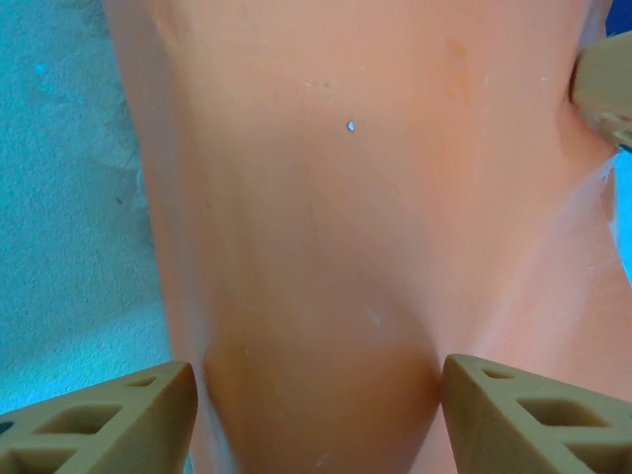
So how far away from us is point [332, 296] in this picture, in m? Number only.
0.076
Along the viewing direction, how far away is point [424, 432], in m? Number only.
0.088
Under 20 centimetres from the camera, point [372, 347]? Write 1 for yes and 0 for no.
1
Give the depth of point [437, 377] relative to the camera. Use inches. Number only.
3.5
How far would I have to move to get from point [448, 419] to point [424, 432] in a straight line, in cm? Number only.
0.7
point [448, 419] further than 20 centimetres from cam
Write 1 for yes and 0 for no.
0
